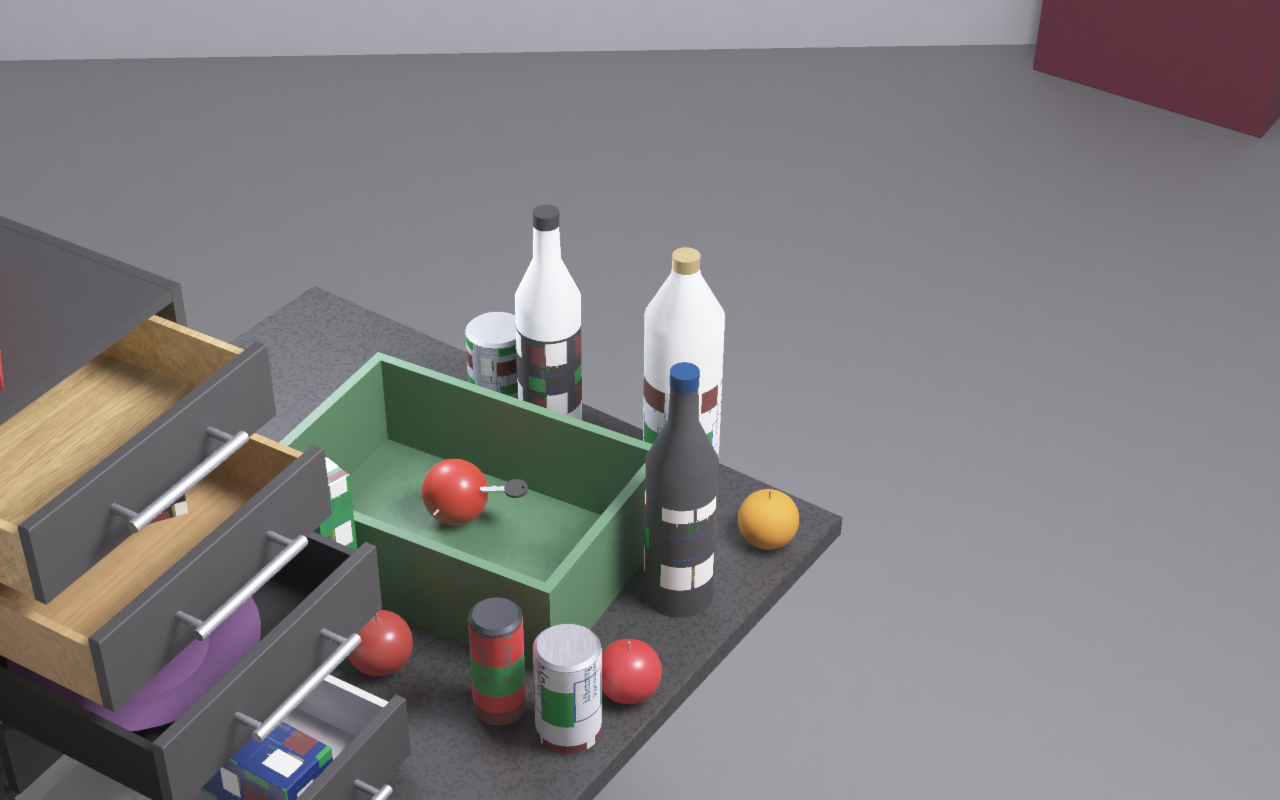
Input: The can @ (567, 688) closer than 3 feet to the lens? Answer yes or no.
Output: no
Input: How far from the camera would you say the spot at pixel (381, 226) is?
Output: 14.0 feet
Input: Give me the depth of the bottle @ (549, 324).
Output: 7.2 feet
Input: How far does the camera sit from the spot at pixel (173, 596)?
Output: 5.2 feet
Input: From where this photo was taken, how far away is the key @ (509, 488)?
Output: 7.0 feet
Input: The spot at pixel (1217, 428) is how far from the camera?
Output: 12.2 feet
